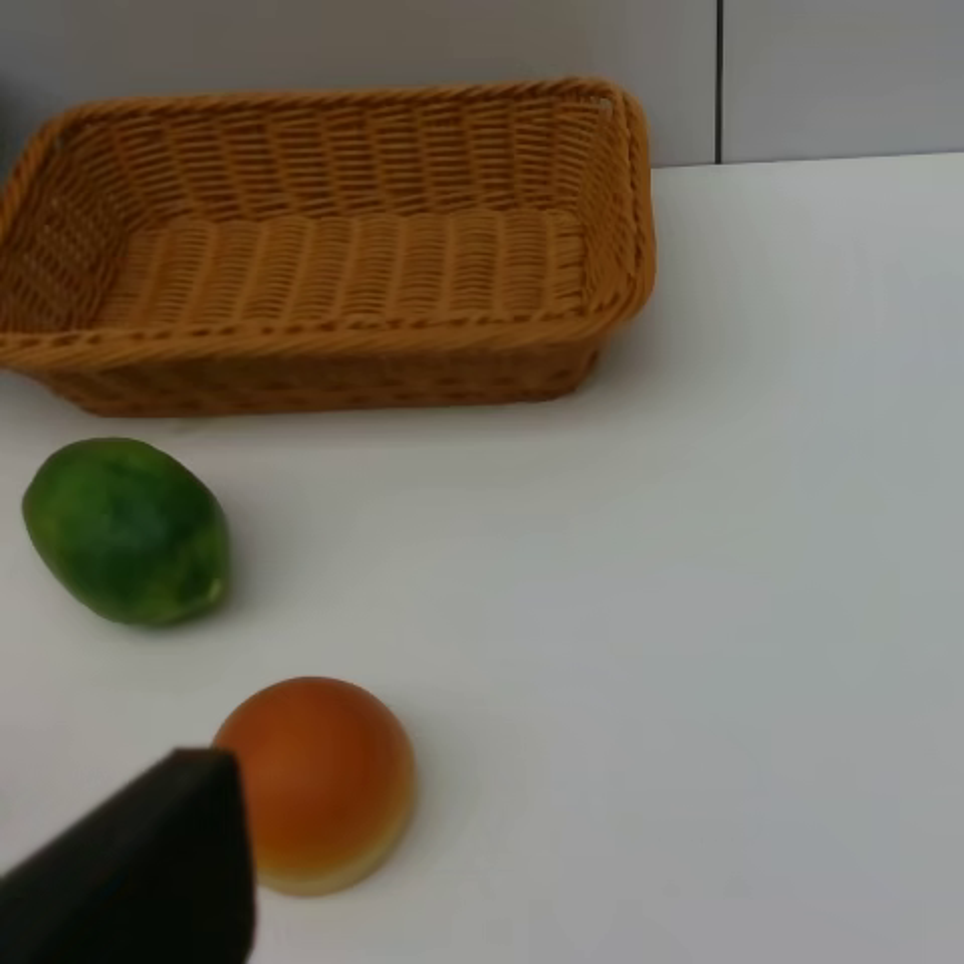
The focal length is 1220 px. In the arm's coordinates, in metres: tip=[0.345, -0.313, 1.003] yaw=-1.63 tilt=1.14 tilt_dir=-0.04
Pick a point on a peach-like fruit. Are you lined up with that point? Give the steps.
Peach-like fruit: pixel (318, 780)
Going straight down, the gripper lands: below the picture
Gap right in the picture ≈ -0.105 m
Gap up in the picture ≈ 0.131 m
Picture right, in the arm's axes = (cos(yaw), sin(yaw)) = (cos(-1.63), sin(-1.63)) = (-0.059, -0.998)
Picture up, in the arm's axes = (-sin(yaw), cos(yaw)) = (0.998, -0.059)
Move = gap right * picture right + gap up * picture up = -0.105 * (-0.059, -0.998) + 0.131 * (0.998, -0.059) = (0.137, 0.097) m
Target = tip + move = (0.345, -0.313) + (0.137, 0.097) = (0.482, -0.216) m
Distance to move = sqrt(0.137^2 + 0.097^2) = 0.168 m
Lined up (within 0.02 m)? 0.168 >= 0.02, so no
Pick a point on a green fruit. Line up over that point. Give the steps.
Green fruit: pixel (127, 531)
Going straight down, the gripper lands: below the picture
Gap right in the picture ≈ -0.187 m
Gap up in the picture ≈ 0.230 m
Picture right, in the arm's axes = (cos(yaw), sin(yaw)) = (cos(-1.63), sin(-1.63)) = (-0.059, -0.998)
Picture up, in the arm's axes = (-sin(yaw), cos(yaw)) = (0.998, -0.059)
Move = gap right * picture right + gap up * picture up = -0.187 * (-0.059, -0.998) + 0.230 * (0.998, -0.059) = (0.241, 0.173) m
Target = tip + move = (0.345, -0.313) + (0.241, 0.173) = (0.586, -0.140) m
Distance to move = sqrt(0.241^2 + 0.173^2) = 0.297 m
Lined up before moving (within 0.02 m)? 0.297 >= 0.02, so no
